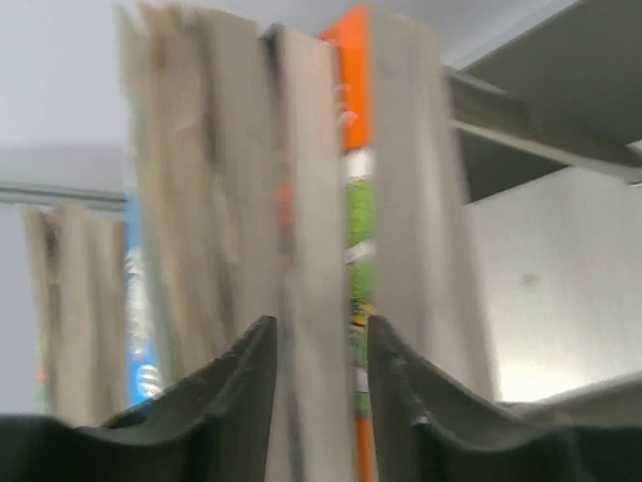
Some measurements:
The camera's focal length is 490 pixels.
How far back from the point at (612, 307) is the point at (30, 380) along the optical axis?
Approximately 45.2 centimeters
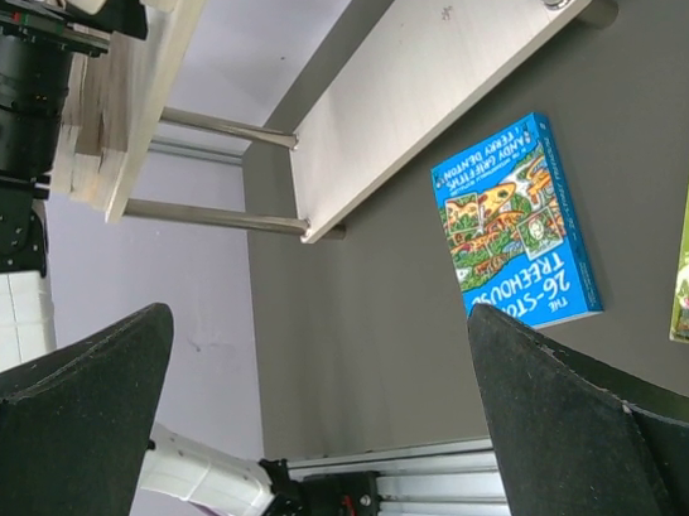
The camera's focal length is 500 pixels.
How far back from the point at (86, 0) is the point at (653, 81) along the optical axis?
Approximately 6.2 centimeters
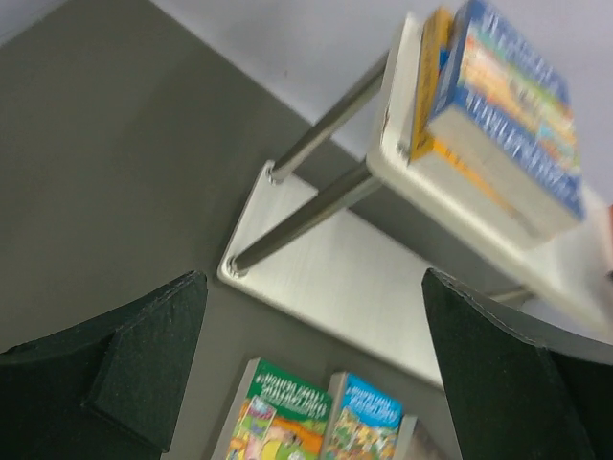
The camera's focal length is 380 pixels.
How far back from the point at (555, 259) is the point at (272, 222) along the optical axis?
Approximately 19.4 centimeters
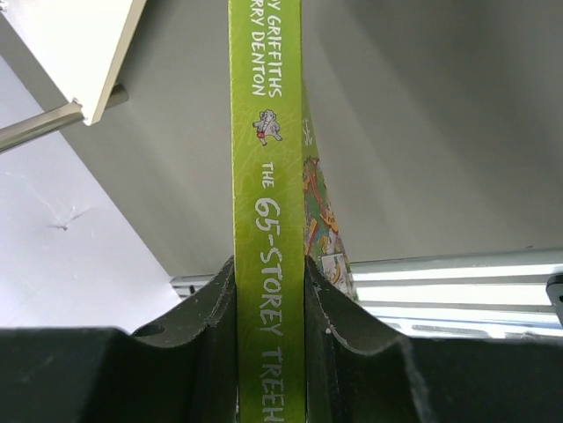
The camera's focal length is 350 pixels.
How far back from the point at (249, 238) is the point at (189, 68) along the optical axis?
Approximately 26.2 centimeters
